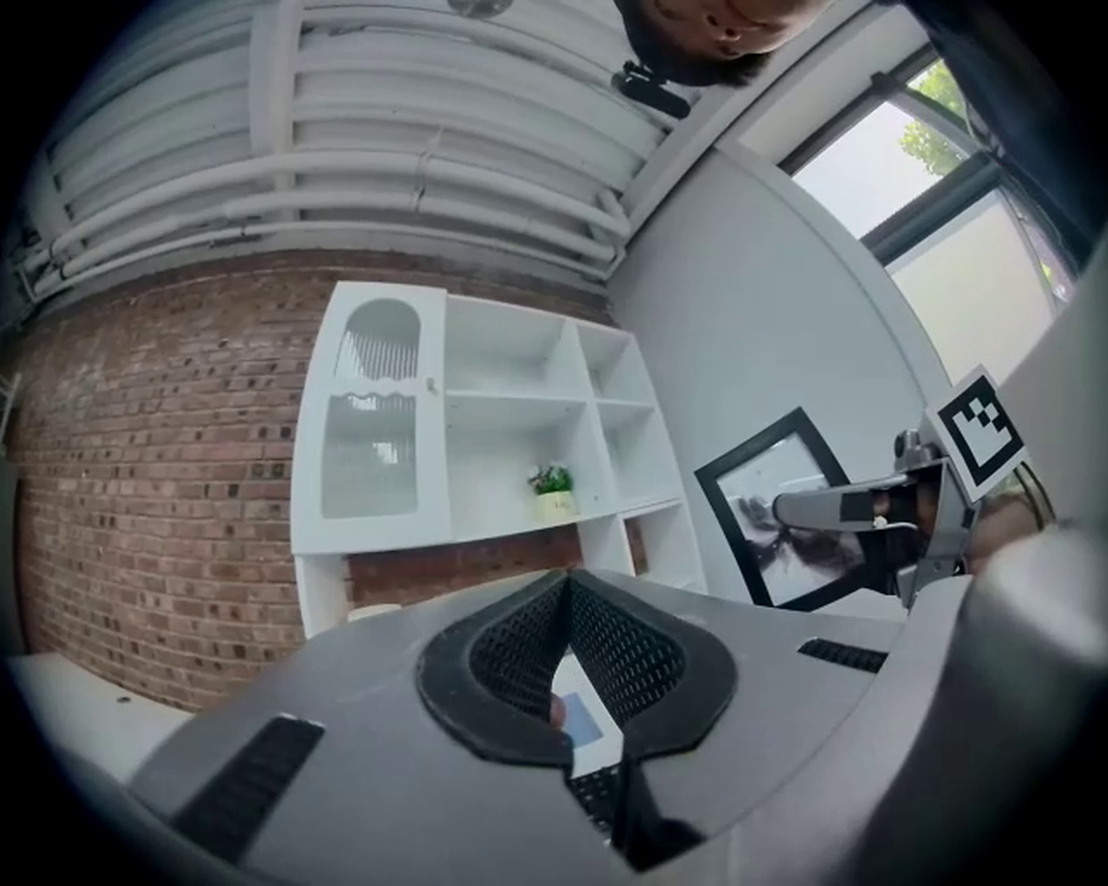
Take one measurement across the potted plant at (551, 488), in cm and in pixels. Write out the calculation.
True span ≈ 16.2 cm
Opposite edges: (547, 465), (558, 520)
Apparent span = √((558 - 547)² + (520 - 465)²) = 56 px
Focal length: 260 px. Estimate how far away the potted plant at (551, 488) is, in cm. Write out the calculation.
Distance = focal length × true span / apparent span = 260 × 16.2 / 56 = 75.2 cm
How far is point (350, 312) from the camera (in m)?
0.500
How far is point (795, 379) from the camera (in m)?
0.743
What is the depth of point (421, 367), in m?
0.539
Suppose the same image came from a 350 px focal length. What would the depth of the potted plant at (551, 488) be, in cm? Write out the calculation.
Distance = focal length × true span / apparent span = 350 × 16.2 / 56 = 101.2 cm
